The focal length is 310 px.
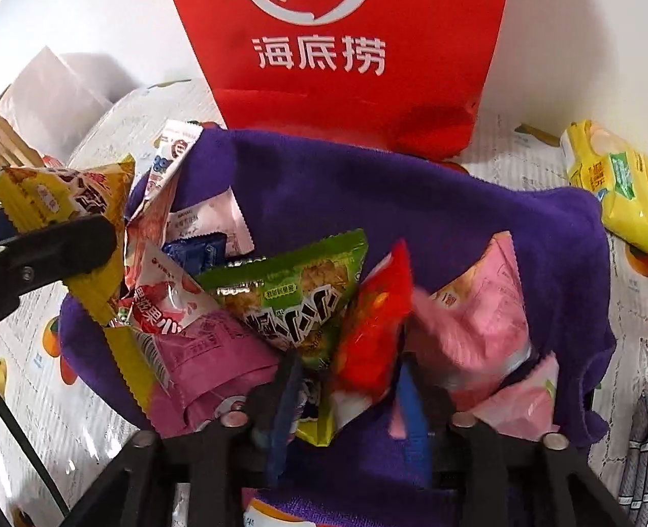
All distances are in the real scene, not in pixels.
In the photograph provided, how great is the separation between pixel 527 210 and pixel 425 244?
7.4 cm

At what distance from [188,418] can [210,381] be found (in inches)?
0.74

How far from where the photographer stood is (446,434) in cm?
7.0

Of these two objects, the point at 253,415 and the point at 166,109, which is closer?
the point at 253,415

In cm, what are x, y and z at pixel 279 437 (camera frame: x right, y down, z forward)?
(-1.3, 4.8, 7.7)

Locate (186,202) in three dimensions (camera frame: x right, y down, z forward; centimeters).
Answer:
(-11.1, -5.0, 23.3)

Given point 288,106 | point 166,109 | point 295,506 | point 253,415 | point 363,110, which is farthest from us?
point 166,109

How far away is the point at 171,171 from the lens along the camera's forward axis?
0.176 meters

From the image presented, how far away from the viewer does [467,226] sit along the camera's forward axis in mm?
191

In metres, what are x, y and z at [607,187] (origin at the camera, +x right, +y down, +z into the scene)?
(0.209, -0.062, 0.158)

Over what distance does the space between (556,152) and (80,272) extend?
36.7cm

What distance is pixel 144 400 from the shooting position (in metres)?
0.114

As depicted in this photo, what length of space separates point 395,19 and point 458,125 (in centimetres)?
9.0

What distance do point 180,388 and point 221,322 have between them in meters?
0.035

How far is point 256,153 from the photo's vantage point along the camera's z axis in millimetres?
222

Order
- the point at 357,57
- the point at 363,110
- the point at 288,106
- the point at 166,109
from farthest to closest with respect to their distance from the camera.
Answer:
1. the point at 166,109
2. the point at 288,106
3. the point at 363,110
4. the point at 357,57

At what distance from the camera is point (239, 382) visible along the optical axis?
0.378 ft

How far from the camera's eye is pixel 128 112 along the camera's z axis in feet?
1.140

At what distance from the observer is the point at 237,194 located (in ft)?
0.750

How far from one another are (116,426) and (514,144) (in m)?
0.407

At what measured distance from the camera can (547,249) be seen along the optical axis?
0.171 m

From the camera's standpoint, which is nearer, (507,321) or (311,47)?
(507,321)

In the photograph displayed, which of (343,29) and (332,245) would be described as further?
(343,29)
